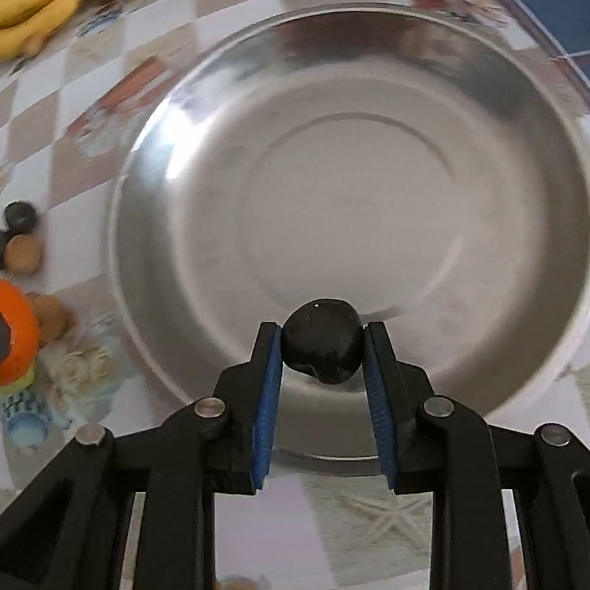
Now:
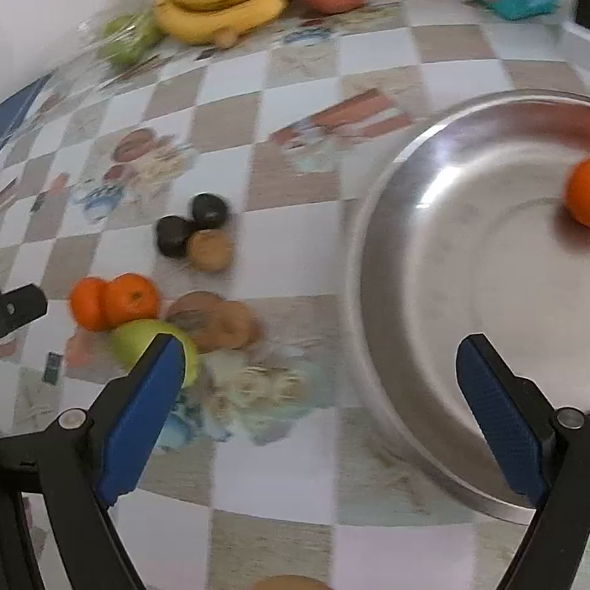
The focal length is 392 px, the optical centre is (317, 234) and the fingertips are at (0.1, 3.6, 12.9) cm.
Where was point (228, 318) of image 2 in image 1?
[37, 312]
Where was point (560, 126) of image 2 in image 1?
[327, 40]
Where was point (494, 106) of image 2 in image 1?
[246, 39]
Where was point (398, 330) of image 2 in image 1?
[172, 289]
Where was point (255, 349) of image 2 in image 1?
[71, 336]
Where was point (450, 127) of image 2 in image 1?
[201, 73]
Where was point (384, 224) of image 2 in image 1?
[140, 189]
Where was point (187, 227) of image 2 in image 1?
[5, 237]
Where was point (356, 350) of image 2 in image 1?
[119, 315]
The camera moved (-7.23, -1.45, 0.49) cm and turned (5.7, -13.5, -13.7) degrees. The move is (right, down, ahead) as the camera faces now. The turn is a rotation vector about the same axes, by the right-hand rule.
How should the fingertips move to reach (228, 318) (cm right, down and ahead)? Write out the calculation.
Match in image 1: (37, 312)
Lens distortion: too large to triangulate
Depth ≈ 19.7 cm
Right of the camera ≈ -4.6 cm
Down from the camera ≈ 4.4 cm
Offset = (right, down, depth) - fingertips = (-4.6, 4.4, 19.7) - (0.1, 3.6, 12.9) = (-4.7, 0.8, 6.8) cm
Is that point where the fingertips would close? no
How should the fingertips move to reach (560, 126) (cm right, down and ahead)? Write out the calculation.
Match in image 1: (327, 40)
Lens distortion: too large to triangulate
Depth ≈ 20.4 cm
Right of the camera ≈ 15.2 cm
Down from the camera ≈ -6.7 cm
Offset = (right, down, depth) - fingertips = (15.2, -6.7, 20.4) - (0.1, 3.6, 12.9) = (15.1, -10.3, 7.5) cm
Is that point where the fingertips would close? no
